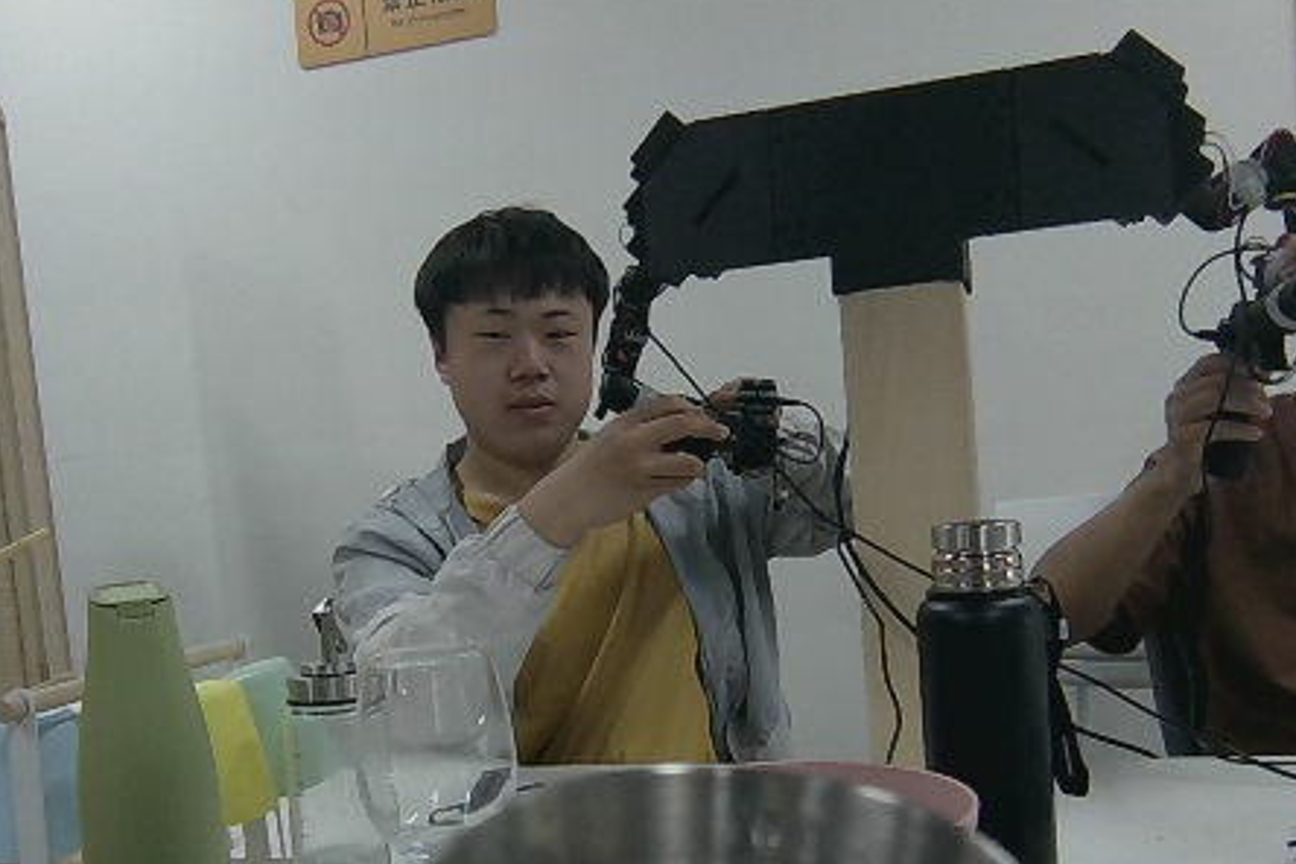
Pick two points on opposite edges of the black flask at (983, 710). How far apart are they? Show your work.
Real size ≈ 6.7 cm
Edges: (922, 712), (1048, 708)
Apparent size = √((1048 - 922)² + (712 - 708)²) = 126 px
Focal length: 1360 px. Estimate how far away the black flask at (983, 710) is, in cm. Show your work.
Depth = focal length × real size / apparent size = 1360 × 6.7 / 126 = 72.3 cm
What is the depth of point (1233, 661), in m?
1.42
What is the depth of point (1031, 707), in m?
0.74
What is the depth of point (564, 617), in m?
1.40
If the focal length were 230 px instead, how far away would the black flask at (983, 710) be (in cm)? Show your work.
Depth = focal length × real size / apparent size = 230 × 6.7 / 126 = 12.2 cm
